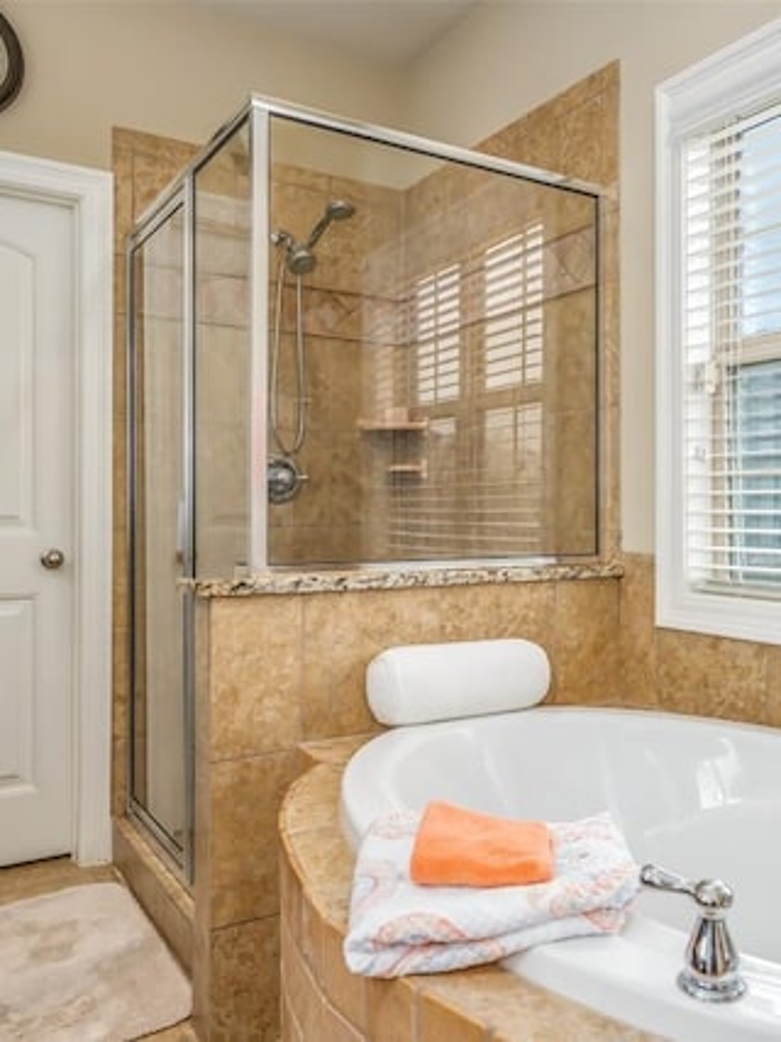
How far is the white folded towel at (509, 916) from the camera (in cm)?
92.4
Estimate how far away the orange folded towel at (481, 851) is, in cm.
99.3
